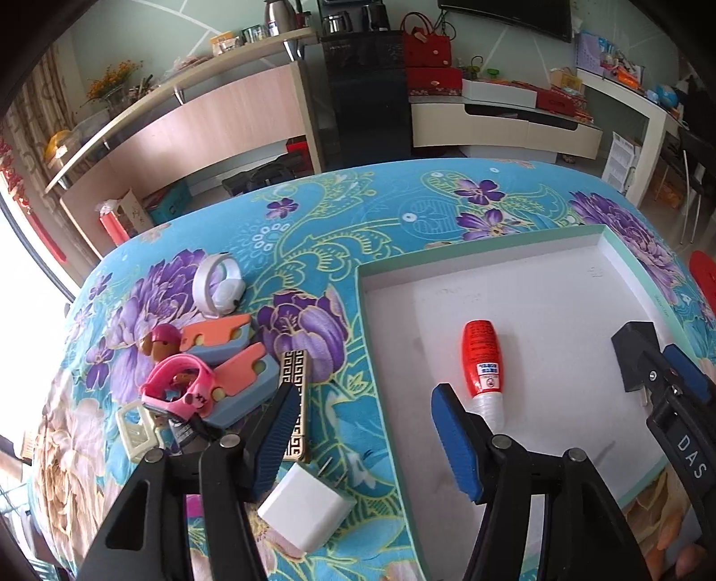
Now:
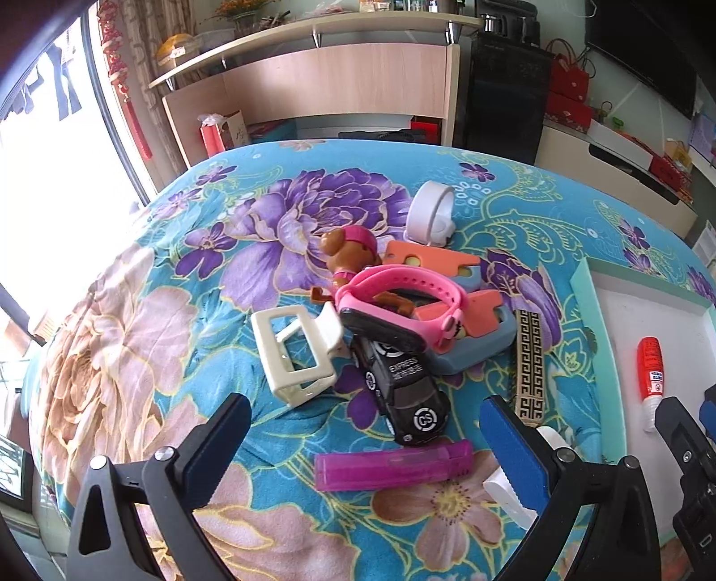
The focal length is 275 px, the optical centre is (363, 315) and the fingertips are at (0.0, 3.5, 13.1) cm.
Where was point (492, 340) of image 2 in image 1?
[248, 394]
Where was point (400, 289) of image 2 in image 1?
[186, 370]
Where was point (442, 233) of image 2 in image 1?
[229, 300]
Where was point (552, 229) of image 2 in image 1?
[353, 237]
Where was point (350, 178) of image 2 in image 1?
[180, 263]
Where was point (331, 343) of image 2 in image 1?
[153, 423]
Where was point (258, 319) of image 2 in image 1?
[118, 416]
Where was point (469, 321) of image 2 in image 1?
[226, 383]
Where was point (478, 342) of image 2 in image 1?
[234, 399]
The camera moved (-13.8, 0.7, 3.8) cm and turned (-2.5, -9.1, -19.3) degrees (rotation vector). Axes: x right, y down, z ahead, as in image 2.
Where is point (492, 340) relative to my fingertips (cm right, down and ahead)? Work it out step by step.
Match in image 1: (248, 394)
Lens distortion: too large to triangulate
Depth by eye: about 14.8 cm
Right of the camera: about 7.5 cm
Down from the camera: about 1.5 cm
From the fingertips = (right, down, depth) - fingertips = (7.5, 1.5, 14.8) - (0.0, 3.5, 13.1) = (7.5, -2.0, 1.7) cm
Would the fingertips close on that exact spot? no
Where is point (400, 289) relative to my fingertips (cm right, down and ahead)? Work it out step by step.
Match in image 1: (186, 370)
Lens distortion: too large to triangulate
Depth by eye: about 16.9 cm
Right of the camera = (x - centre x) * depth / focal length = (400 - 363) * 16.9 / 275 = 2.3 cm
Down from the camera = (y - centre y) * depth / focal length = (289 - 315) * 16.9 / 275 = -1.6 cm
From the fingertips = (right, down, depth) - fingertips = (2.3, -1.6, 16.9) - (0.0, 3.5, 13.1) = (2.3, -5.1, 3.8) cm
Would the fingertips close on that exact spot? no
